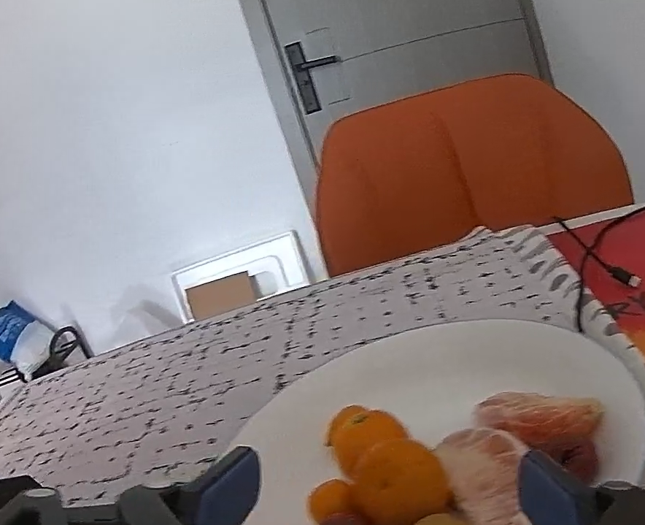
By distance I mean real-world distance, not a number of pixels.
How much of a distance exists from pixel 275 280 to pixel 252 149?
444 mm

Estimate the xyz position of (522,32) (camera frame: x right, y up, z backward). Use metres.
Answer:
(0.616, 0.760, -1.567)

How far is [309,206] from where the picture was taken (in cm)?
178.8

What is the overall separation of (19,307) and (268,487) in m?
2.063

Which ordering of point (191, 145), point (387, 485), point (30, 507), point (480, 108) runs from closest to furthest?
point (30, 507)
point (387, 485)
point (480, 108)
point (191, 145)

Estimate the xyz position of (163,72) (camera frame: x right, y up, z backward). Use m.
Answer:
(-0.536, 0.635, -1.685)

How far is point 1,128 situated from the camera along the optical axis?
1.762 m

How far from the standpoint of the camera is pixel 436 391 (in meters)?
0.294

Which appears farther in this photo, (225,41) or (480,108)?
(225,41)

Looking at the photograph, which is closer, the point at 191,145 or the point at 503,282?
the point at 503,282

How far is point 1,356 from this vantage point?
1.757 m

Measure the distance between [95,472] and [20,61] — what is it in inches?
73.49

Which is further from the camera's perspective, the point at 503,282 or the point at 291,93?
the point at 291,93

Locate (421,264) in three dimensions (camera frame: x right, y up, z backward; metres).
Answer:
(0.097, -0.002, -0.530)

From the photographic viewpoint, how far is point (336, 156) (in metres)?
0.788

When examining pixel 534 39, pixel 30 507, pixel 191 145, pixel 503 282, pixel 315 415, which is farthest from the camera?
pixel 191 145

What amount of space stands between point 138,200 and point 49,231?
1.315 ft

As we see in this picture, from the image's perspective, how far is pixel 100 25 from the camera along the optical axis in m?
1.642

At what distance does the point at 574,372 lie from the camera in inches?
9.56

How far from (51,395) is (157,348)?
0.483 feet

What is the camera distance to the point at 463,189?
0.813 metres

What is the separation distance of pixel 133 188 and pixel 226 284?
47.4 centimetres

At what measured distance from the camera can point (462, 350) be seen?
0.982 ft
